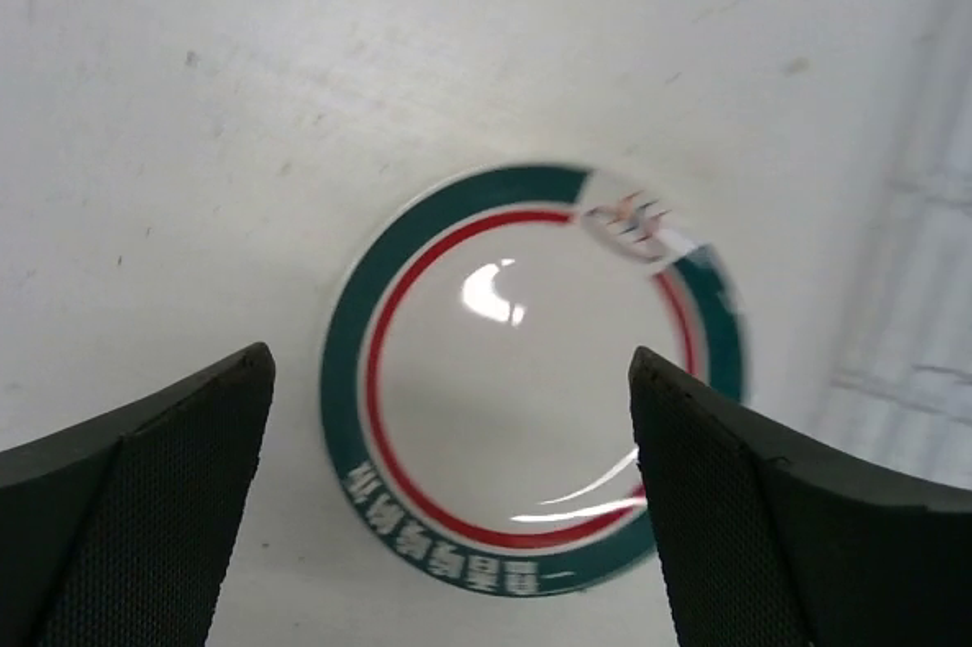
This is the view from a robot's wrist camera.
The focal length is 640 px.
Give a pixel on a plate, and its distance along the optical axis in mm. <533, 380>, 304 mm
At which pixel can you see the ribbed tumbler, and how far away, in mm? I can't see the ribbed tumbler here.
